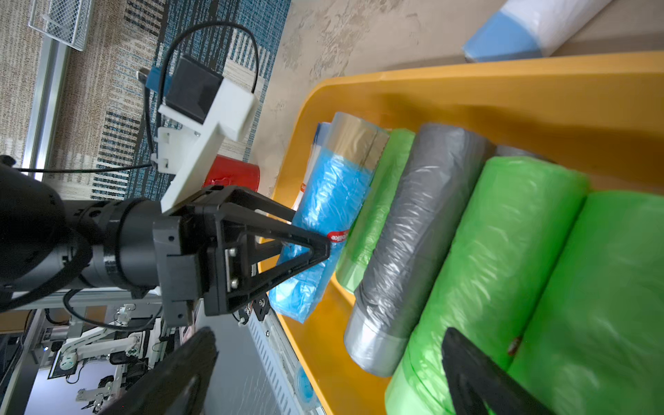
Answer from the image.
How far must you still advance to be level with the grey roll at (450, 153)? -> 6.6 centimetres.
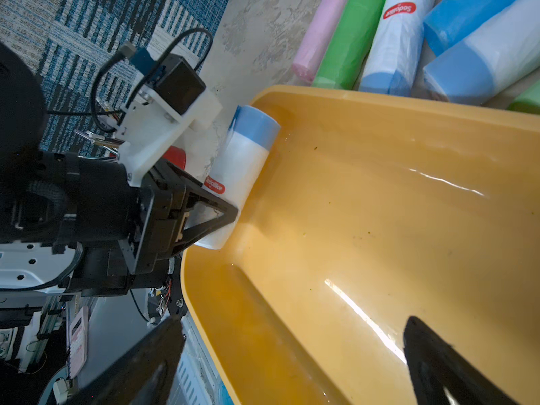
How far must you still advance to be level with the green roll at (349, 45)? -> 22.8 centimetres.
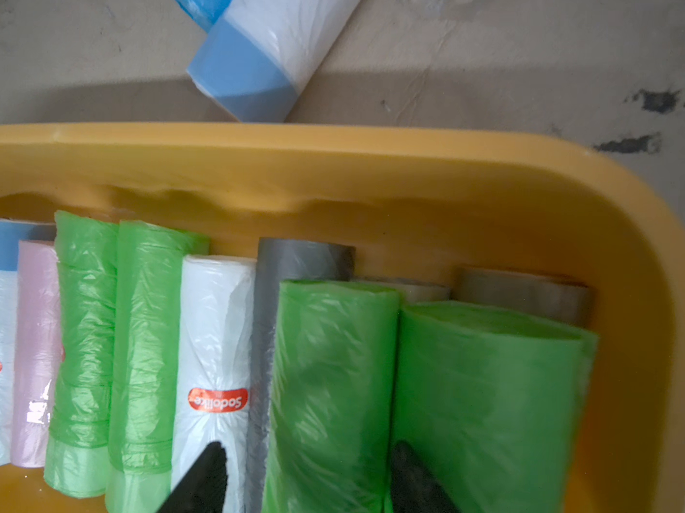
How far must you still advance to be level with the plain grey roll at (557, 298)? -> 3.4 centimetres.
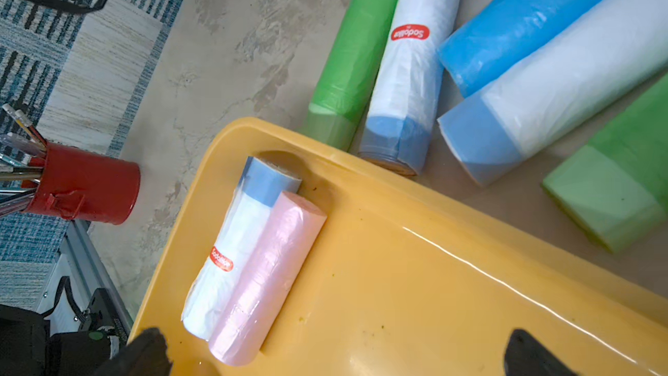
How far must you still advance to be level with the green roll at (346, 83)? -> 21.0 centimetres.
